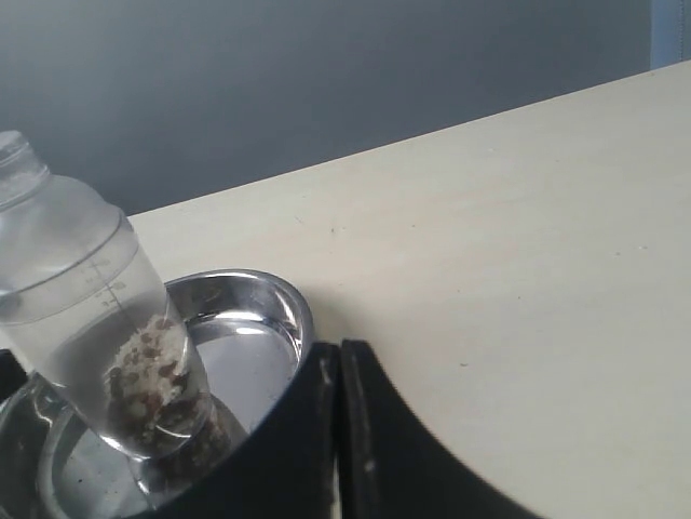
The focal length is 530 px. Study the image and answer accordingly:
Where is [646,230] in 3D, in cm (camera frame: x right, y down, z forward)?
(20.5, -0.5, 36.4)

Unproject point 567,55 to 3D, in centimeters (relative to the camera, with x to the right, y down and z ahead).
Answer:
(35.1, -28.7, 84.5)

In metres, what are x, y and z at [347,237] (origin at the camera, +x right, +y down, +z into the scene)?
(0.003, -0.001, 0.471)

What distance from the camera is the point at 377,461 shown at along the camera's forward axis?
2.82 inches

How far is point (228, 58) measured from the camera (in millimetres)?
883

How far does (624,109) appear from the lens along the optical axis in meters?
0.52

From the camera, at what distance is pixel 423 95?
0.91m

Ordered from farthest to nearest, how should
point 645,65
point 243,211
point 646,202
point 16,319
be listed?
point 645,65
point 243,211
point 646,202
point 16,319

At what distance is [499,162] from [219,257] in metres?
0.28

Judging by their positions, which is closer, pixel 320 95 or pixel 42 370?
pixel 42 370

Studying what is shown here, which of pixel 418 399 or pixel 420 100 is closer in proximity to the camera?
pixel 418 399

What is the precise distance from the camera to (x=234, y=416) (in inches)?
13.14

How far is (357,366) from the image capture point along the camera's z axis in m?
0.10

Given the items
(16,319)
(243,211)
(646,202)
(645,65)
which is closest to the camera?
(16,319)

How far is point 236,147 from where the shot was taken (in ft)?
3.25

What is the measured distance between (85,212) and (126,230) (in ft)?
0.07

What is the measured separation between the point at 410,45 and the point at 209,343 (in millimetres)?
637

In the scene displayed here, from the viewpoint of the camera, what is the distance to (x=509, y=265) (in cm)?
37.8

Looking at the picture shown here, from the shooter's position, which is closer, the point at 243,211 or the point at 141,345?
the point at 141,345

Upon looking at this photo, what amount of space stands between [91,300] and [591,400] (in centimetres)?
25.6

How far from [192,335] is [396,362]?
0.16 m

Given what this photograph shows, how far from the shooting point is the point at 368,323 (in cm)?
37.3
